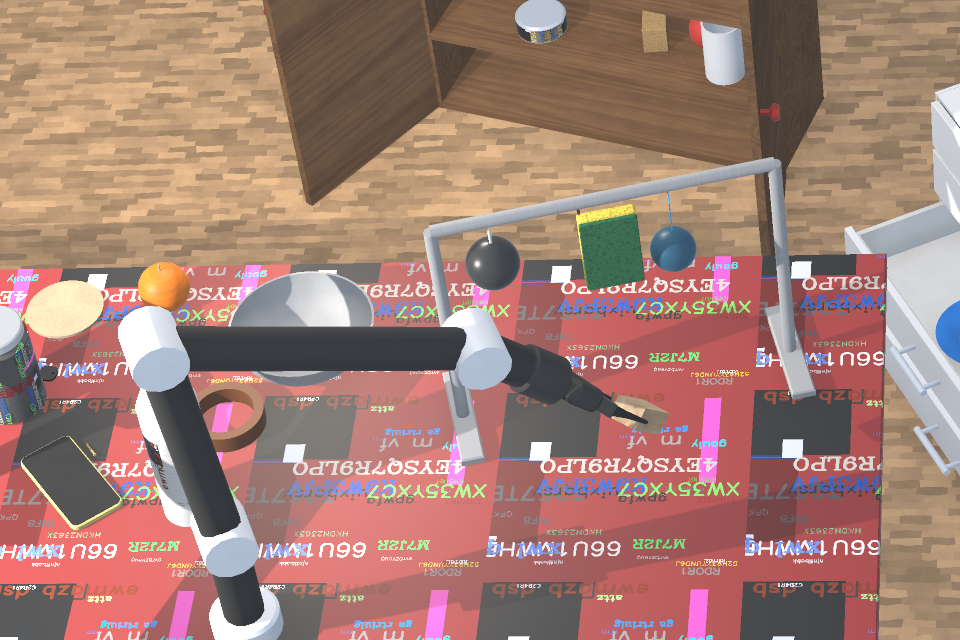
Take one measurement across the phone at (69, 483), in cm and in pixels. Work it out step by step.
Real size ≈ 7.4 cm
Opposite edges: (49, 500), (93, 465)
Size in the image = sqrt((93 - 49)^2 + (500 - 465)^2) = 56 px
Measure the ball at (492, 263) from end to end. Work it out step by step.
Real size ≈ 6.5 cm
Opposite edges: (473, 244), (511, 282)
Size in the image = sqrt((511 - 473)^2 + (282 - 244)^2) = 54 px
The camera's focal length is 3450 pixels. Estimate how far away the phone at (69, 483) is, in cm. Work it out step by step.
Depth = focal length * real size / size in the image = 3450 * 7.4 / 56 = 455.9 cm
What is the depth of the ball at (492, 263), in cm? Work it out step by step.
Depth = focal length * real size / size in the image = 3450 * 6.5 / 54 = 415.3 cm
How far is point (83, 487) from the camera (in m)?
4.350
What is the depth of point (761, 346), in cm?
439.1
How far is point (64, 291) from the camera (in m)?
4.615
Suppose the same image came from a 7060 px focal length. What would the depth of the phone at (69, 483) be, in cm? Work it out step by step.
Depth = focal length * real size / size in the image = 7060 * 7.4 / 56 = 932.9 cm
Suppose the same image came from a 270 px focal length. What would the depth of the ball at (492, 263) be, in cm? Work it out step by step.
Depth = focal length * real size / size in the image = 270 * 6.5 / 54 = 32.5 cm
